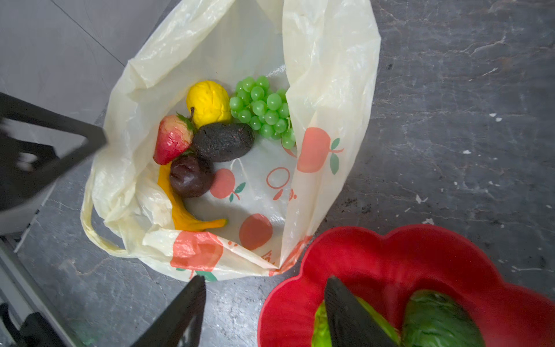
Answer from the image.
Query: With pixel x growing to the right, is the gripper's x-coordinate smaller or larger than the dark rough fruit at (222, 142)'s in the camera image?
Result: larger
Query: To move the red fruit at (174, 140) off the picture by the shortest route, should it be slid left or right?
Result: left
